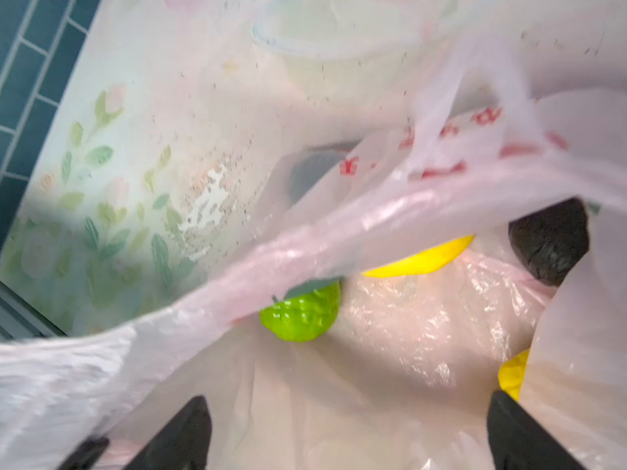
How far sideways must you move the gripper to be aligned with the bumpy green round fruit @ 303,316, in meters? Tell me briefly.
Approximately 0.032 m to the left.
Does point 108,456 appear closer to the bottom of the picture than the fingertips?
Yes.
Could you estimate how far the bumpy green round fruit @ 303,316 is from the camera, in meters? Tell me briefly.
Roughly 0.285 m.
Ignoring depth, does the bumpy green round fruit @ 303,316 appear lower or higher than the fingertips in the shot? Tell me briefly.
In the shot, the bumpy green round fruit @ 303,316 appears higher than the fingertips.
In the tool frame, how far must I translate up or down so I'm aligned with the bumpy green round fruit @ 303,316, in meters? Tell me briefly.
Shift 0.111 m down.
